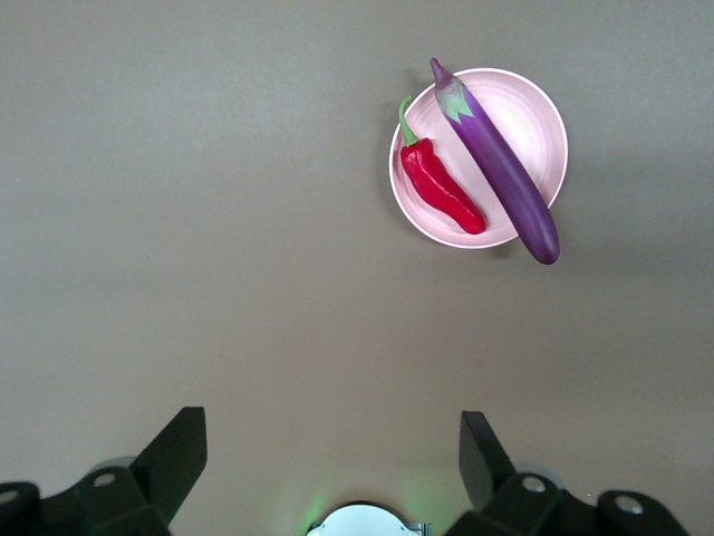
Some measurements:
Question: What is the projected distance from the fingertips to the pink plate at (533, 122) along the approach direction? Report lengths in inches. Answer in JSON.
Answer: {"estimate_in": 13.4}

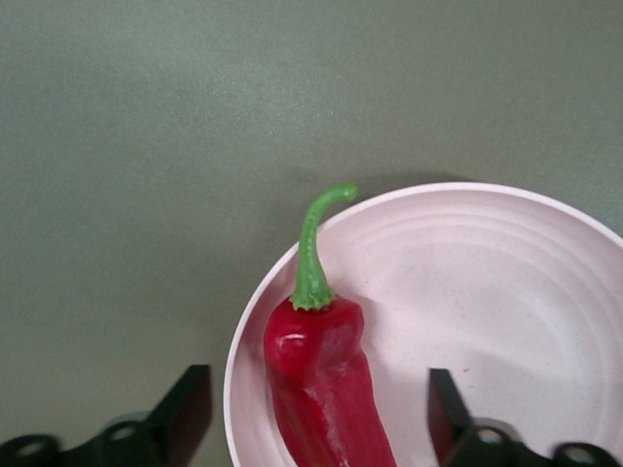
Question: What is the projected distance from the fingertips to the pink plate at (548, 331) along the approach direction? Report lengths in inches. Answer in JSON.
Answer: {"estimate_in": 1.4}

